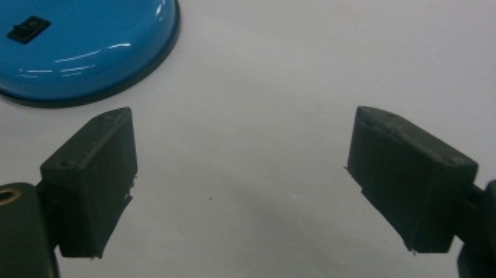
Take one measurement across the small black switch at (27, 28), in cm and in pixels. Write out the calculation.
Real span ≈ 2.1 cm
Edges: (12, 39), (42, 19)
Apparent span = √((42 − 12)² + (39 − 19)²) = 36 px
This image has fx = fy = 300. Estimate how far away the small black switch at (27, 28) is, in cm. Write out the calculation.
Distance from the camera = focal length × real span ÷ apparent span = 300 × 2.1 ÷ 36 = 17.5 cm
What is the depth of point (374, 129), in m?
0.085
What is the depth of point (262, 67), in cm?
19.3
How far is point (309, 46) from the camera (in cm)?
20.2
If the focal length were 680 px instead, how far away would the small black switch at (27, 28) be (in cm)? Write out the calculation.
Distance from the camera = focal length × real span ÷ apparent span = 680 × 2.1 ÷ 36 = 39.7 cm
